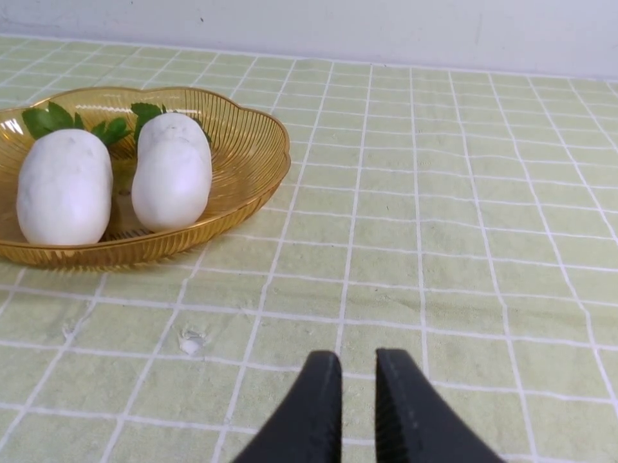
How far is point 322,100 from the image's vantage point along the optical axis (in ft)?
2.046

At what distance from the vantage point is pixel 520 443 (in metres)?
0.268

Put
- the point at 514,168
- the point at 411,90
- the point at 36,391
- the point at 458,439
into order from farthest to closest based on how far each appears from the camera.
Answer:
the point at 411,90 → the point at 514,168 → the point at 36,391 → the point at 458,439

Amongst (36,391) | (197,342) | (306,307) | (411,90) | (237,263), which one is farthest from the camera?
(411,90)

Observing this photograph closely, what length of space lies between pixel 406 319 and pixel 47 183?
22.8cm

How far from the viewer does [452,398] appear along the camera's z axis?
0.950ft

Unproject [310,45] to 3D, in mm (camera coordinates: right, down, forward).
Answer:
(2, -235, 744)

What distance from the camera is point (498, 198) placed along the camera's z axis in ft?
1.503

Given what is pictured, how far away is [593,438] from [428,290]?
125mm

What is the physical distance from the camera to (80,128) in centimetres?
47.2

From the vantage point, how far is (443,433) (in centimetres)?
8.1

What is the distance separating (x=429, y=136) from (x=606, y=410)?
326mm

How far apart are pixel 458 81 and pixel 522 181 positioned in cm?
24.5

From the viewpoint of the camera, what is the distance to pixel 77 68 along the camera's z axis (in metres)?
0.681

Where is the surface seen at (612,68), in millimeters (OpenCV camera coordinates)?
(381, -205, 720)

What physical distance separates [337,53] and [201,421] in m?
0.572

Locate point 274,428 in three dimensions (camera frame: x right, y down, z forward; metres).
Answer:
(-0.005, 0.029, 0.085)

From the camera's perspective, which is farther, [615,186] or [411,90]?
[411,90]

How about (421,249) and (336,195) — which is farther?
(336,195)

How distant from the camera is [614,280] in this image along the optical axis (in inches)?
14.70

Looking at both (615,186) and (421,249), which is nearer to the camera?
(421,249)

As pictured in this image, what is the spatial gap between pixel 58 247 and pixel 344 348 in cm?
16.9

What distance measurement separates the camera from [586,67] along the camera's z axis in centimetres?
72.3
